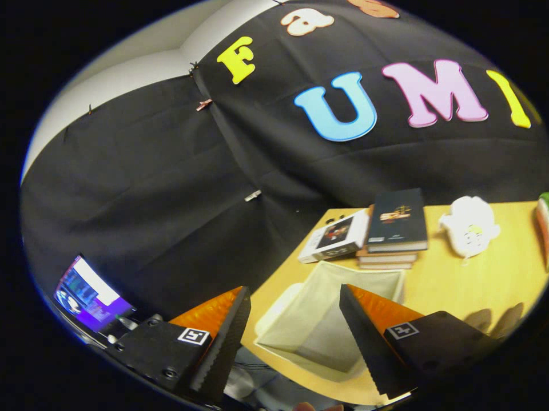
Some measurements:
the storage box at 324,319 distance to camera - 14.4 inches.
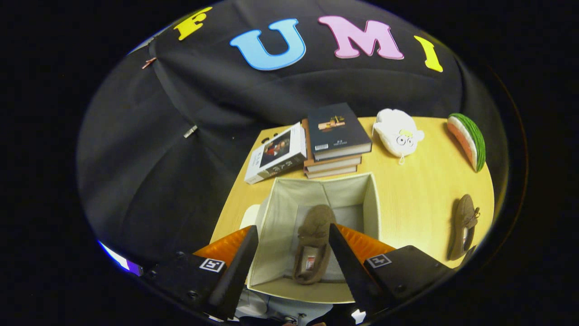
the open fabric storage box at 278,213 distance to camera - 11.1 inches.
